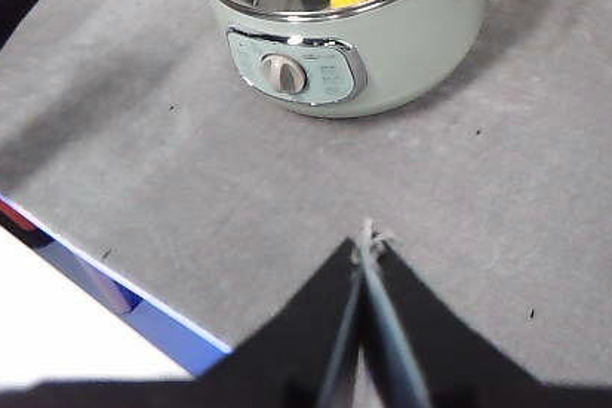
### Which item needs a wide doorway for the arm to carry it through, the pot at pixel (323, 58) or the knob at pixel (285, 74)?
the pot

### Which one would leave more free room on a small plate if set down on it, the knob or the pot at pixel (323, 58)?
the knob

